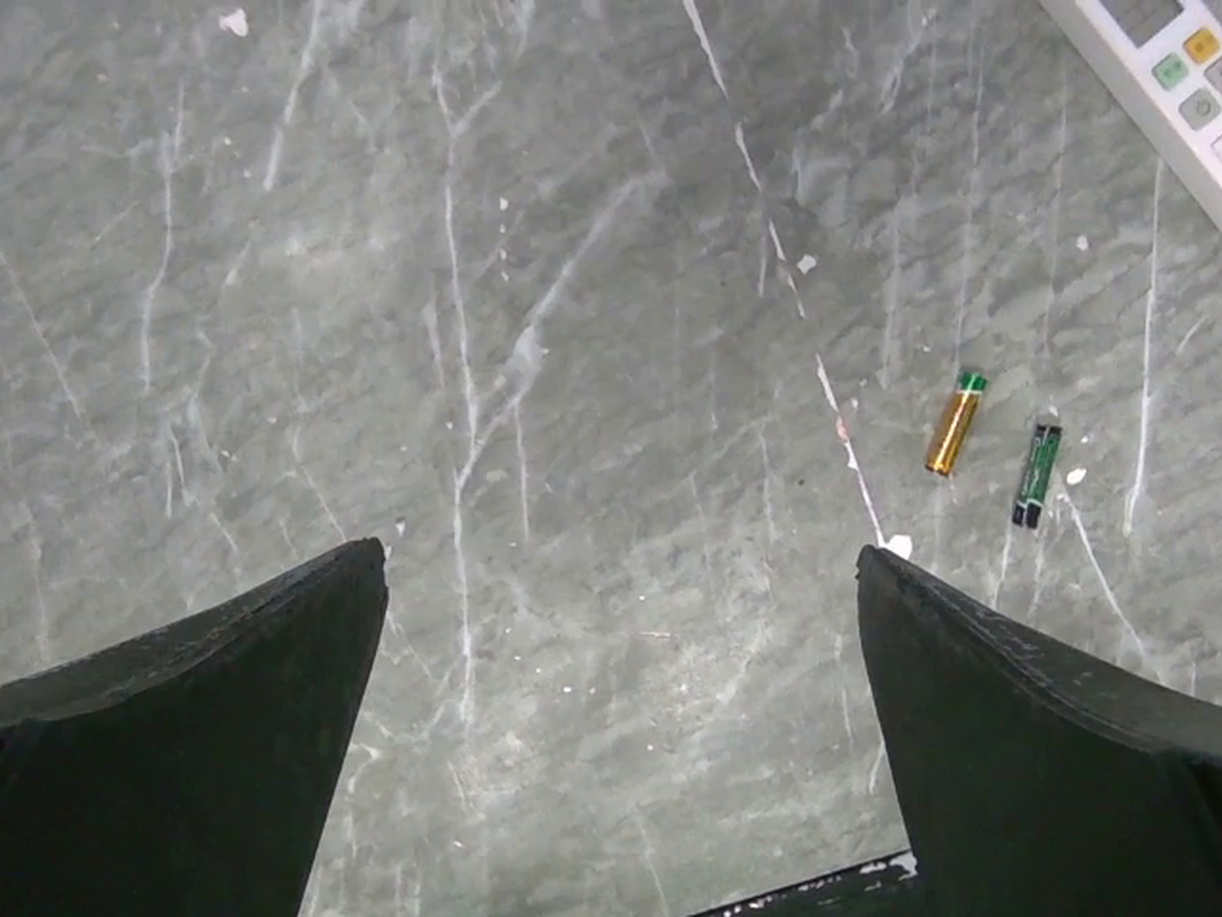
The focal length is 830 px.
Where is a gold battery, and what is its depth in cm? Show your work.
Position in the image: (970, 383)
Edge pixels: (935, 473), (975, 373)
Size in the image = sqrt((975 - 935)**2 + (473 - 373)**2) = 108 px
Physical size ~ 4.3 cm
Distance from the camera = focal length * physical size / size in the image = 830 * 4.3 / 108 = 33.0 cm
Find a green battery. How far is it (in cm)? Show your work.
Position in the image: (1043, 440)
Edge pixels: (1023, 526), (1051, 419)
Size in the image = sqrt((1051 - 1023)**2 + (526 - 419)**2) = 111 px
Physical size ~ 4.5 cm
Distance from the camera = focal length * physical size / size in the image = 830 * 4.5 / 111 = 33.6 cm
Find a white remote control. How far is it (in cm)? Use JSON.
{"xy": [1156, 46], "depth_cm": 30.5}
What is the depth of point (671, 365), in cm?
34.6
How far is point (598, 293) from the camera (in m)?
0.34
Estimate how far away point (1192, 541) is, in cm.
34.0
